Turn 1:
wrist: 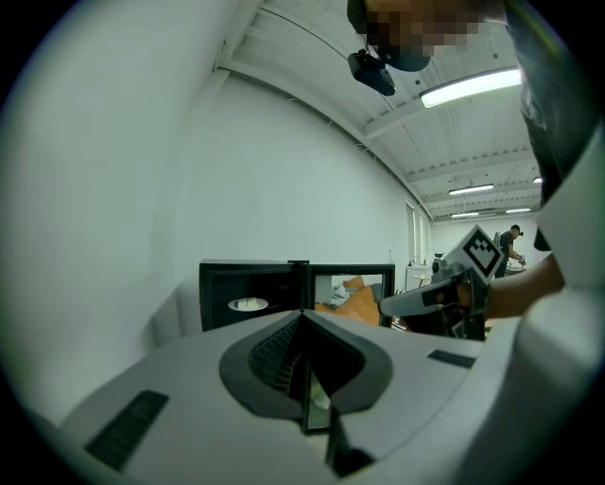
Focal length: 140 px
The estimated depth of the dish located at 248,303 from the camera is 0.51 m.
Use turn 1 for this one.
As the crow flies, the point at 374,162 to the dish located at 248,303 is 2.66 m.
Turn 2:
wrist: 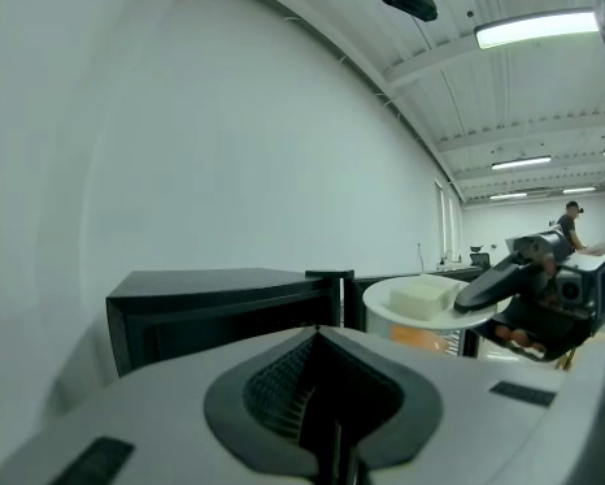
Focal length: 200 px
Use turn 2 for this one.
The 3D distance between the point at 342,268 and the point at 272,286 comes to 0.96 m.
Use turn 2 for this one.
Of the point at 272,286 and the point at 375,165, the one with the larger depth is the point at 375,165.
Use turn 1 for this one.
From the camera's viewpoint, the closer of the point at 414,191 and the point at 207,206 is the point at 207,206.
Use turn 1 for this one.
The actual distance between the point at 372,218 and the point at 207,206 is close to 1.94 m.
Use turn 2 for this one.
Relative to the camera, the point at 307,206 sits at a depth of 1.05 m.
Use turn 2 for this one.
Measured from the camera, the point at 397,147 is 1.87 m away.
